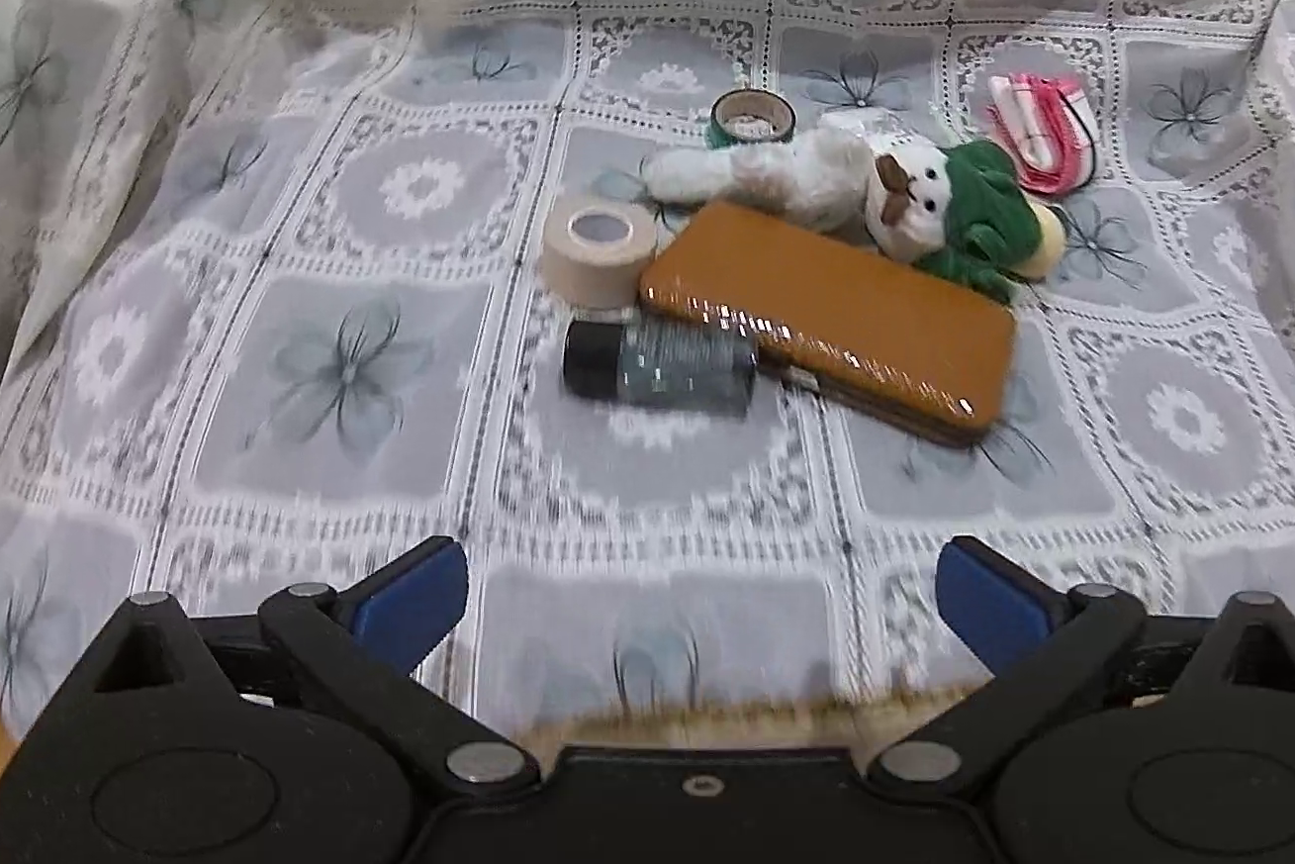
Tell me which is wider in reality: the orange case @ <905, 345> or the dark bottle.
the orange case
With the beige tape roll as reference, answer right or left: where is the orange case @ <905, 345> in the image?
right
The orange case @ <905, 345> is the destination. Which way should the dark bottle be pushed: left or right?
right
